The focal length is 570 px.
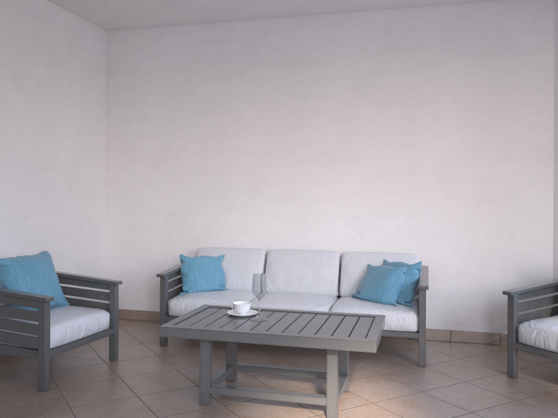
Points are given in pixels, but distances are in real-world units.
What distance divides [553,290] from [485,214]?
878mm

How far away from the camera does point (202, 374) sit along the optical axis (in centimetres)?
339

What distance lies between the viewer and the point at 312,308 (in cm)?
441

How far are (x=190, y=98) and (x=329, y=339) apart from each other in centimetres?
319

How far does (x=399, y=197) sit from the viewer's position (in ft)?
16.4

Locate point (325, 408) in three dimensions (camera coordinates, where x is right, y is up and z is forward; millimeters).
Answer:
(272, -1168, 3354)

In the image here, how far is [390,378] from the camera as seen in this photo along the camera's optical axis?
12.9ft

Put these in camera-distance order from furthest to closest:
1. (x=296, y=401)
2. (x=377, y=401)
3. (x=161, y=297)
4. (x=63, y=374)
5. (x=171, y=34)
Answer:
(x=171, y=34) > (x=161, y=297) > (x=63, y=374) > (x=377, y=401) > (x=296, y=401)

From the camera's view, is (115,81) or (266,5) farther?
(115,81)

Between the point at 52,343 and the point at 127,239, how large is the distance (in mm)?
2090

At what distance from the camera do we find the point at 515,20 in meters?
4.74

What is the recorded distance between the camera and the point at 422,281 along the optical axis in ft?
14.2

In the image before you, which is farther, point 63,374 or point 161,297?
point 161,297

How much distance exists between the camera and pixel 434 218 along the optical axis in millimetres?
4936

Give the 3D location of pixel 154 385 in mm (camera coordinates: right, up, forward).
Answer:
(-815, -1153, 3734)

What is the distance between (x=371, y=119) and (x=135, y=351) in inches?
110

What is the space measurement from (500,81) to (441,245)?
4.84ft

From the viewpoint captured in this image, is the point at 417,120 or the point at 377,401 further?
the point at 417,120

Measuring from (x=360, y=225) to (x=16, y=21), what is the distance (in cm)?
330

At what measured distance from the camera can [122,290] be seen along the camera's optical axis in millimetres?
5709

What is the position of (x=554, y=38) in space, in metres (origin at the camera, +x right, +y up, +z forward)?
(2.27, 1.40, 4.66)

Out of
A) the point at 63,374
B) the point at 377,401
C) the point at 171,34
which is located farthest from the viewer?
the point at 171,34

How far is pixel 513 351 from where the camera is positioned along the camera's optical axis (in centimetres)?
393
